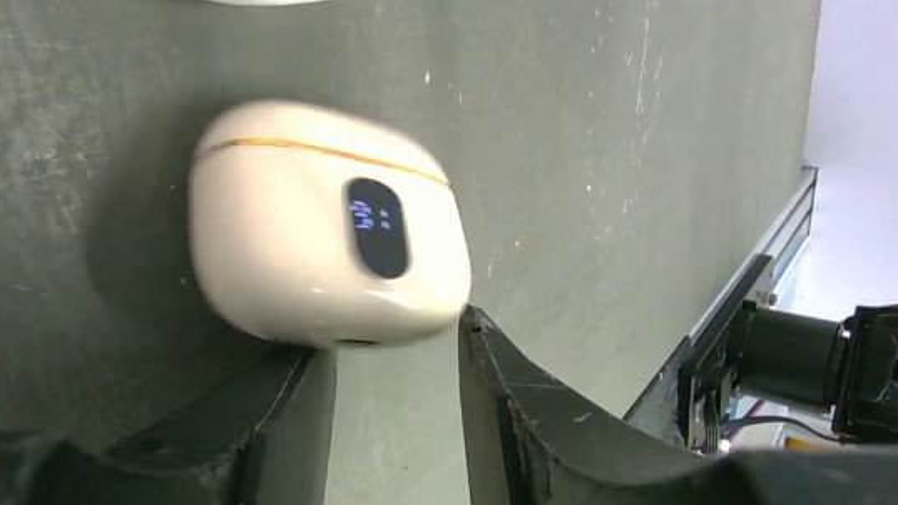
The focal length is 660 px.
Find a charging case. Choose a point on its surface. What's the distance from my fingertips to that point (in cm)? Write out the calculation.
Where the fingertips would meet: pixel (393, 324), depth ≈ 14.9 cm
Charging case: pixel (326, 229), depth ≈ 10.6 cm
Ahead = object depth - fingertip depth = 10.6 - 14.9 = -4.3 cm
Right of the fingertips ≈ -1.1 cm
Down from the fingertips ≈ -2.1 cm
Total distance = √(ahead² + right² + down²) = √((-4.3)² + (-1.1)² + (-2.1)²) = 4.9 cm
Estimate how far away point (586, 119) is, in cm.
24.3
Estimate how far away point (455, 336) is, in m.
0.199
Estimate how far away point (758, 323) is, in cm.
43.9
